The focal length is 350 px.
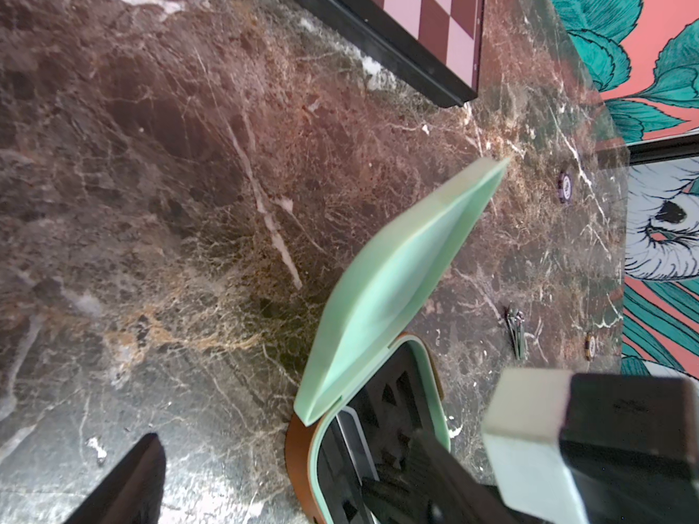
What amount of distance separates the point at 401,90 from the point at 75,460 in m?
0.259

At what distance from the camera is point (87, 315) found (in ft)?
0.373

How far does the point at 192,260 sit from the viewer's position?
0.468 ft

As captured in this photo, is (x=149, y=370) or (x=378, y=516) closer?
(x=149, y=370)

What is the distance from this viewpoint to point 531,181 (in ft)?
1.372

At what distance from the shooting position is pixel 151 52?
0.420ft

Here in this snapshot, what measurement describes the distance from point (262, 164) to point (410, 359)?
0.142 metres

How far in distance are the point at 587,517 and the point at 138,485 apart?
11.3 cm

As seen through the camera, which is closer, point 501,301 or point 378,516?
point 378,516

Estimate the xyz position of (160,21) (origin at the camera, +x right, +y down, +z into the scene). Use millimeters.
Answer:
(-77, -92, 130)

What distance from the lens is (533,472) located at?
4.24 inches

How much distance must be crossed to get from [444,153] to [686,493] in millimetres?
235

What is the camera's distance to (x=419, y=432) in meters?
0.099

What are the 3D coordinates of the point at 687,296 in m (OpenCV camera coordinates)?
(0.558, 0.054, 0.718)

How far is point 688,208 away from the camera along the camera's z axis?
2.433 feet

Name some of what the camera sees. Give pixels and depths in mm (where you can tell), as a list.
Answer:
- brown band (297, 452)
- brown-and-pale checkerboard (418, 2): 211 mm

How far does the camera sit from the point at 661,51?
57.1 cm

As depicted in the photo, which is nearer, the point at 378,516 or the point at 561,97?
the point at 378,516
